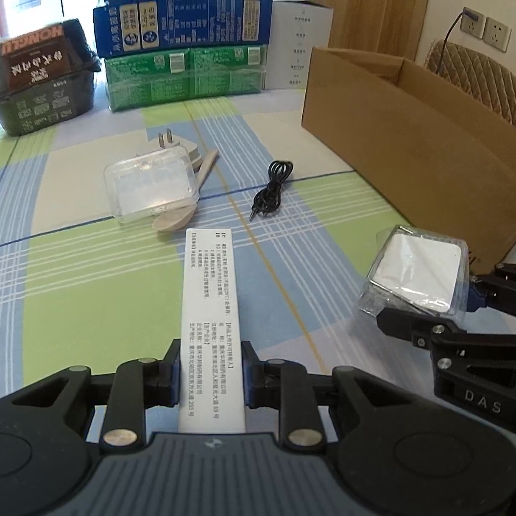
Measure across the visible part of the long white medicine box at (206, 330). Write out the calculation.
Real size ~ 2.4 cm
Edge pixels: (181, 330), (239, 331)
Size in the image = sqrt((239 - 181)**2 + (331 - 330)**2) = 58 px
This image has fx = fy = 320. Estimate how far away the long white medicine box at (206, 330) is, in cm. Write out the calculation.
Distance from the camera = focal length * real size / size in the image = 320 * 2.4 / 58 = 13.2 cm
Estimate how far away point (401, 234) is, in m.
0.185
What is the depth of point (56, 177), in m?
0.344
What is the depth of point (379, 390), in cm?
8.0
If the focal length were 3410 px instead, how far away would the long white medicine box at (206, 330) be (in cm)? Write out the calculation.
Distance from the camera = focal length * real size / size in the image = 3410 * 2.4 / 58 = 141.1 cm
